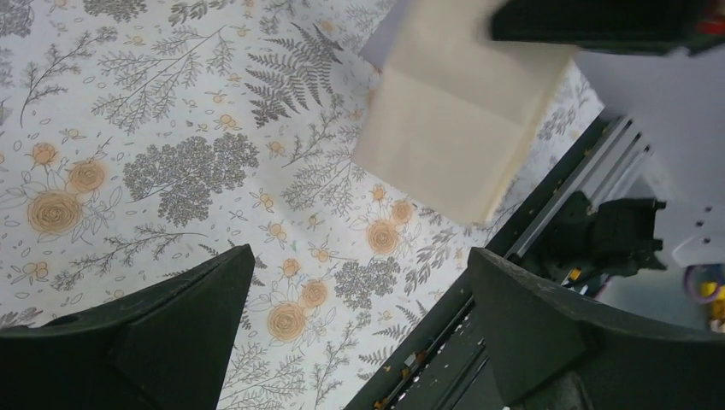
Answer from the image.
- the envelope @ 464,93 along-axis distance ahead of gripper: 9.8 centimetres.
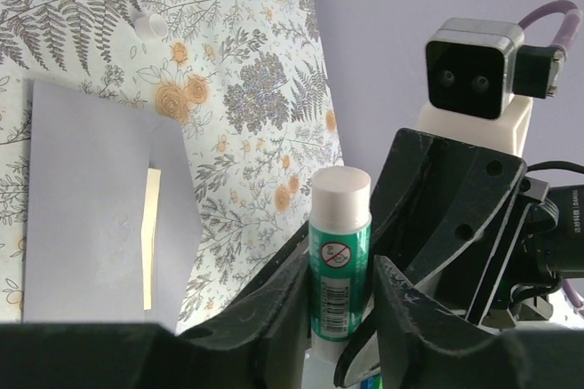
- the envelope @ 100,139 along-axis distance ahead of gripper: 16.5 centimetres.
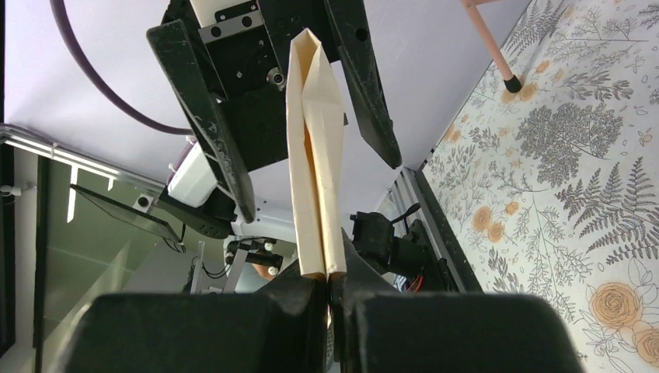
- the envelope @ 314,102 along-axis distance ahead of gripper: 1.4 centimetres.
